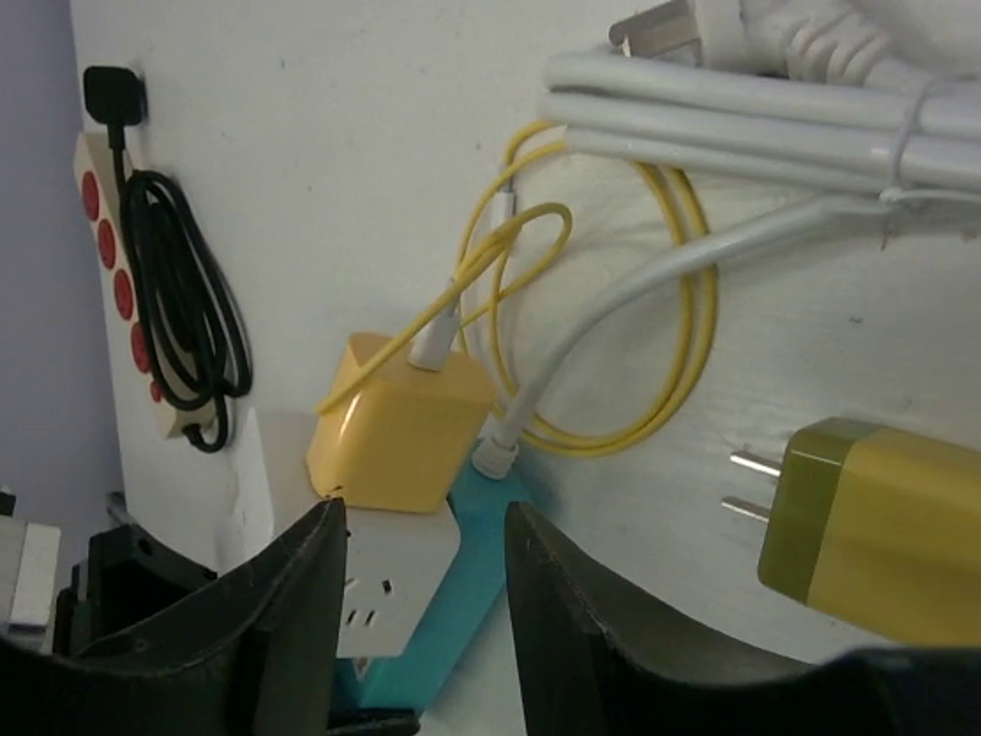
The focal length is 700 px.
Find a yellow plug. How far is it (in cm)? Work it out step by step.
Location: (396, 424)
Endpoints: (343, 400), (465, 460)
Size in the image = sqrt((465 - 343)^2 + (460 - 400)^2) = 136 px
Actual size ≈ 3.8 cm
Depth = focal length * actual size / size in the image = 700 * 3.8 / 136 = 19.6 cm
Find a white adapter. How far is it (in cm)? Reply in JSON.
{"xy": [378, 599], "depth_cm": 21.4}
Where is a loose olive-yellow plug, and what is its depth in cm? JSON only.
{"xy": [884, 530], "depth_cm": 14.2}
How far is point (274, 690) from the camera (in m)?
0.09
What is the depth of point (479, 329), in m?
0.26
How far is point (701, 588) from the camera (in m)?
0.21
